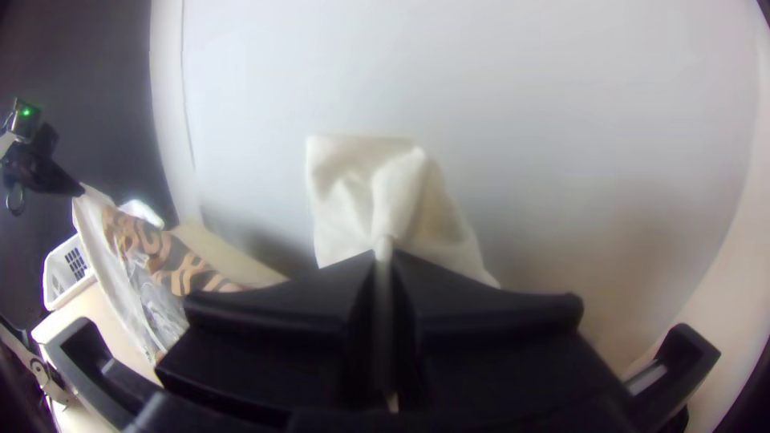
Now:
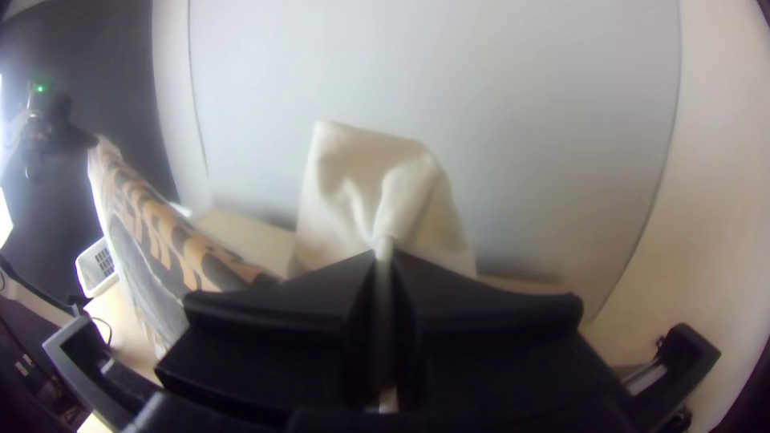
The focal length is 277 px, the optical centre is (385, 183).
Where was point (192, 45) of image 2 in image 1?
[185, 23]
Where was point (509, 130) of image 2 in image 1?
[579, 171]
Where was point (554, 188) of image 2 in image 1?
[616, 249]
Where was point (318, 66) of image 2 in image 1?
[320, 53]
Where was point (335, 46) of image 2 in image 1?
[345, 27]
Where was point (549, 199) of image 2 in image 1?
[607, 262]
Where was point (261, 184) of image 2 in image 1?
[247, 195]
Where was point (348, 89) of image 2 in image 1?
[358, 87]
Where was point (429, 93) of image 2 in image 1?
[475, 104]
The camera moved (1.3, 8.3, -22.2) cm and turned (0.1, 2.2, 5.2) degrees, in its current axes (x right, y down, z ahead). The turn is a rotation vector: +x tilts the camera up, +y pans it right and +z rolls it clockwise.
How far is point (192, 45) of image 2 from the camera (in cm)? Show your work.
Same point in image 1: (185, 23)
Lens distortion: too large to triangulate
Depth ≈ 93.2 cm
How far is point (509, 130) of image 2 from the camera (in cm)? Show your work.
Same point in image 1: (579, 171)
Lens distortion: too large to triangulate
Depth ≈ 63.9 cm
